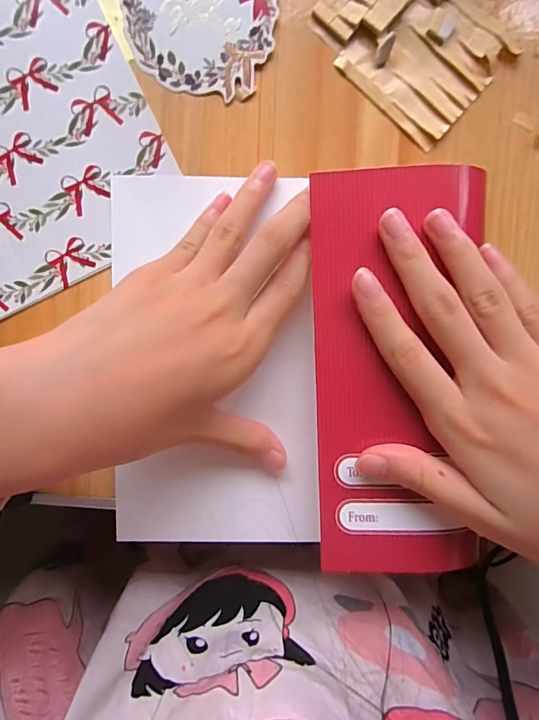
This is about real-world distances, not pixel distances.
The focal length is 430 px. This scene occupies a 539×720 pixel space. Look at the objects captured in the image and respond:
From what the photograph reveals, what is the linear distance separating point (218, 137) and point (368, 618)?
0.244 meters

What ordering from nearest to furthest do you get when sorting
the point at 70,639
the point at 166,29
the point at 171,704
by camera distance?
the point at 171,704, the point at 166,29, the point at 70,639

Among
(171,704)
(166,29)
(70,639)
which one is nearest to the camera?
(171,704)

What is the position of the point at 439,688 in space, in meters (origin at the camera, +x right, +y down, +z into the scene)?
(0.073, 0.142, 0.184)

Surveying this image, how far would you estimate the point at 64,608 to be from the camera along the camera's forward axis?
25.9 cm

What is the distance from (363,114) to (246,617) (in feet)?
0.811

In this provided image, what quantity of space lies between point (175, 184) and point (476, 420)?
0.537 ft

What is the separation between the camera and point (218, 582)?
0.226 meters

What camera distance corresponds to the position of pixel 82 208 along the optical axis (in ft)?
0.648

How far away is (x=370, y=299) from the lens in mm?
179

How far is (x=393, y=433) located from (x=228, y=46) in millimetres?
188

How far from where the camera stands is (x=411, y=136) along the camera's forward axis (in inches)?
8.13

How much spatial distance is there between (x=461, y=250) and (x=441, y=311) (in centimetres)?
2.8

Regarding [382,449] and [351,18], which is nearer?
[382,449]

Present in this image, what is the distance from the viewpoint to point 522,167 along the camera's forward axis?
21.1 cm

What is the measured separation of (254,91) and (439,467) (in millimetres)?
184

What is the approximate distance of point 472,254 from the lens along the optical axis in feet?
0.581

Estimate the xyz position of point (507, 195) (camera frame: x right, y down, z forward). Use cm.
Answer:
(11.1, -7.6, 21.1)

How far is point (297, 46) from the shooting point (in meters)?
0.203

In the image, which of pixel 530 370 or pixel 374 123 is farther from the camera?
pixel 374 123

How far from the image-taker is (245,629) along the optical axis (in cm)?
19.9

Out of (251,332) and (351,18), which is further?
(351,18)

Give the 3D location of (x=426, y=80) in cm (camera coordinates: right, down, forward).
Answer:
(7.1, -12.8, 20.6)
